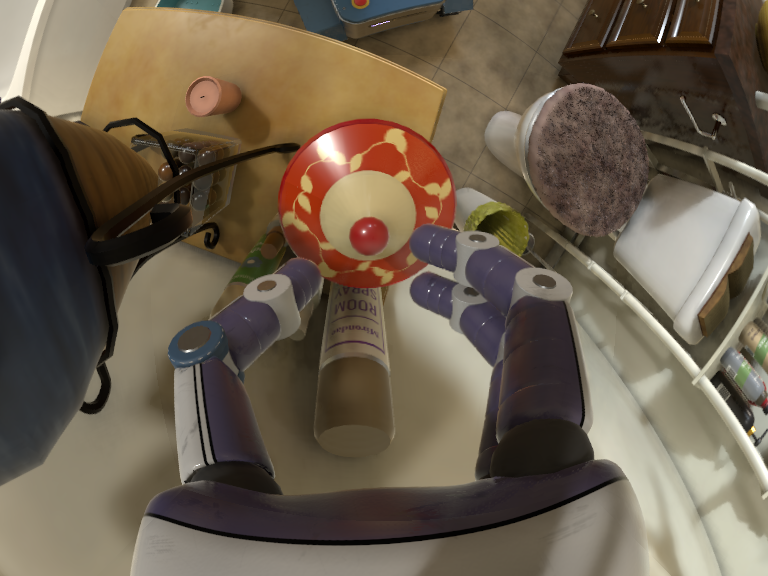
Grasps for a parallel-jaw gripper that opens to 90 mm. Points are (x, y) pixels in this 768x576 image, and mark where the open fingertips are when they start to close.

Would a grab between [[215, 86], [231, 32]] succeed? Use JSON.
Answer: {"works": false, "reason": "finger_hits_object"}

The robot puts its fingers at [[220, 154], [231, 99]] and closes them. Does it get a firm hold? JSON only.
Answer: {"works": false, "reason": "finger_hits_object"}

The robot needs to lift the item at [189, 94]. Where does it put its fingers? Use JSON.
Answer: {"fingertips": [[210, 125], [221, 69]]}

